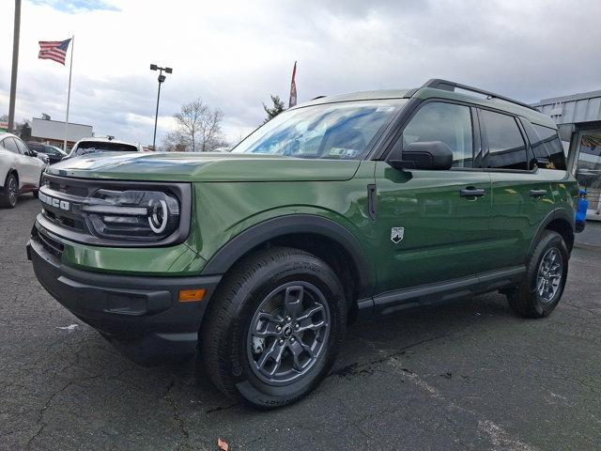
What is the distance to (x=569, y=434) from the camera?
256 centimetres

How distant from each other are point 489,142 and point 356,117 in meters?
1.25

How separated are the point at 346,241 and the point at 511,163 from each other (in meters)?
2.12

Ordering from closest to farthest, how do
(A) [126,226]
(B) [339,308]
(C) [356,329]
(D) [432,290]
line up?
(A) [126,226] → (B) [339,308] → (D) [432,290] → (C) [356,329]

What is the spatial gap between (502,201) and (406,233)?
48.9 inches

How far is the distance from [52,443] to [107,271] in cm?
83

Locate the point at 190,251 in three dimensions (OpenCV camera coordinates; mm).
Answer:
(-507, 119, 2180)

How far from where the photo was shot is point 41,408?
244 cm

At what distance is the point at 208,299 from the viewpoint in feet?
7.38

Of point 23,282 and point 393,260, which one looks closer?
point 393,260

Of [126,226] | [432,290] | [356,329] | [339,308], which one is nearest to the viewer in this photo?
[126,226]

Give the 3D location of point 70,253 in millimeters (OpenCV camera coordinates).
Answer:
(-1090, 132, 2252)

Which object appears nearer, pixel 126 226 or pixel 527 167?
pixel 126 226

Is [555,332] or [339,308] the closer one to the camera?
[339,308]

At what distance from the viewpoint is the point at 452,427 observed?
254 centimetres

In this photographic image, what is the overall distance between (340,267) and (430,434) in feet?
3.39

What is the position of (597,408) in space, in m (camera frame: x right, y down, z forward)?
(1.81, 1.11, 2.88)

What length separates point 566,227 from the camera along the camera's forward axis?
15.6 feet

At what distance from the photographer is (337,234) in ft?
8.72

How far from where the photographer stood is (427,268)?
3.24 metres

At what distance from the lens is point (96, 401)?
8.35 ft

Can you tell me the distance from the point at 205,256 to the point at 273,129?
1984 millimetres

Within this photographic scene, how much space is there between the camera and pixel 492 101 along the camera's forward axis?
404 cm
